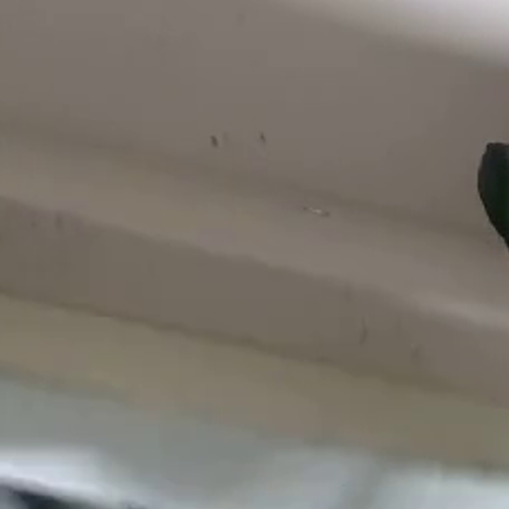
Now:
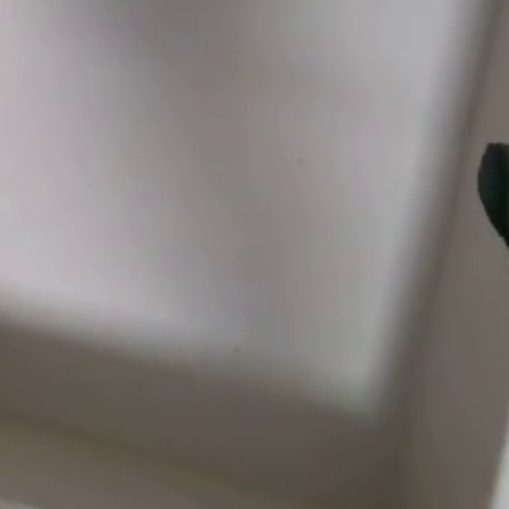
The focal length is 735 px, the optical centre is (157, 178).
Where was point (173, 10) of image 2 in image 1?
out of view
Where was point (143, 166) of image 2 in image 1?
[76, 48]
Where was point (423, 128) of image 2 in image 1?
out of view
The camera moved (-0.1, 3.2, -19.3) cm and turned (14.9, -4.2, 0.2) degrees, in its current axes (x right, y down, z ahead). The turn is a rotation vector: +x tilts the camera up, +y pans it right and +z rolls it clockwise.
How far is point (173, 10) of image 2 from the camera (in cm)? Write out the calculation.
Same point in image 1: out of view, so can't triangulate
Estimated depth ≈ 47.1 cm
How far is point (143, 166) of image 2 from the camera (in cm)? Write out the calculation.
Same point in image 1: (76, 48)
Lens distortion: small
Without the rotation = (76, 48) rotated by (-14.9, 4.2, -0.2) degrees = (131, 241)
Parallax in y = 241 - 166 = 75 px
Pixels from centre = 241 - 178 = 63 px
Depth = (focal length · move down - pixels from centre · move ahead) / parallax = (735 · 3.2 - 63 · (-19.3)) / 75 = (2352 - (-1215.9)) / 75 = 3567.9 / 75 = 47.6 cm
